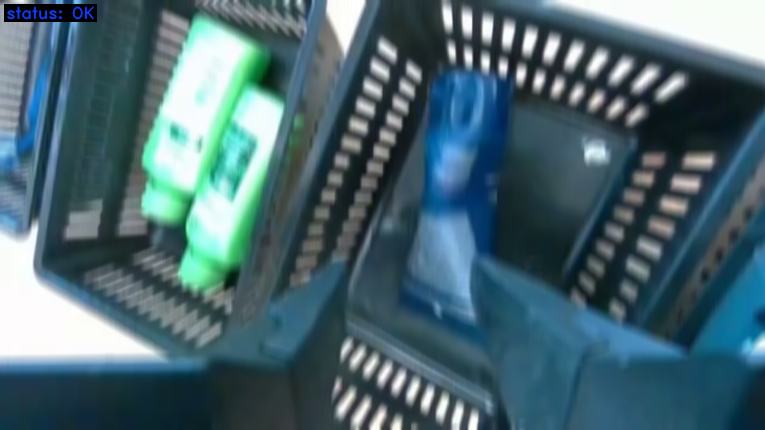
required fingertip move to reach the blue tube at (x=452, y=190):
Right by 0.015 m / up by 0.015 m / forward by 0.039 m
